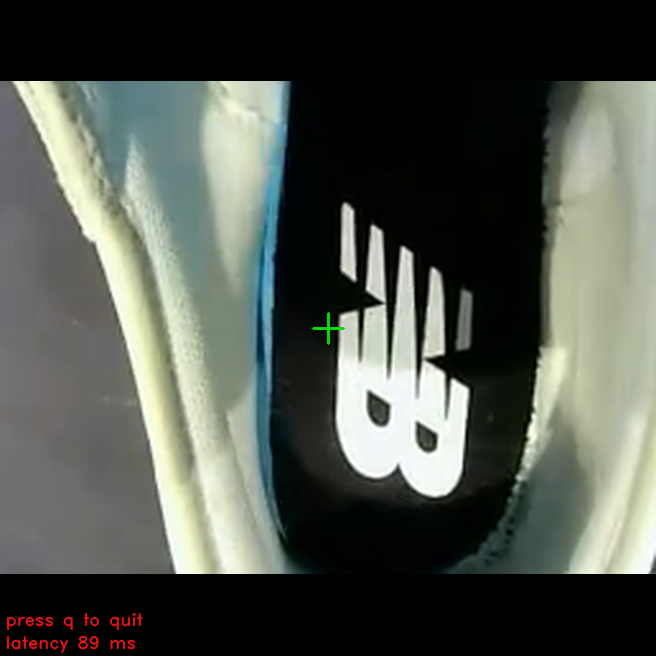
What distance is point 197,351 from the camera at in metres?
0.072

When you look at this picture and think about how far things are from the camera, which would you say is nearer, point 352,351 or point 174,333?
point 174,333

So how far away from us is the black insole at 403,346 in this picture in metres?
0.107

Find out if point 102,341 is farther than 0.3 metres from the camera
nope

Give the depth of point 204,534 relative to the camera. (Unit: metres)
0.068

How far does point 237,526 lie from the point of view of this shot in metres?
0.072

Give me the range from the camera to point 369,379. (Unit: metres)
0.108

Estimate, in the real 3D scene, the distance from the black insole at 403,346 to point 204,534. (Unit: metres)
0.056

